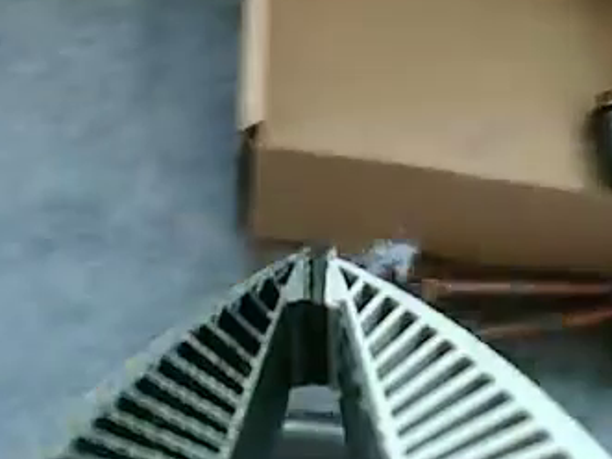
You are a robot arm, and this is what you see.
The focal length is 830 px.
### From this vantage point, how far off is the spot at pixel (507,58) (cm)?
Roughly 33.4 cm from the viewpoint.

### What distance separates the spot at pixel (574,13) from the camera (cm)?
The depth is 35.0 cm.

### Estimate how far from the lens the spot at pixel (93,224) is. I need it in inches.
Estimated at 11.1 in.

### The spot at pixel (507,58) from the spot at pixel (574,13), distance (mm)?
Close to 44 mm.

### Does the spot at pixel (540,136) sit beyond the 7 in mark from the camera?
Yes

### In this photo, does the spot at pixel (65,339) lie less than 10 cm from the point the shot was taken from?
No

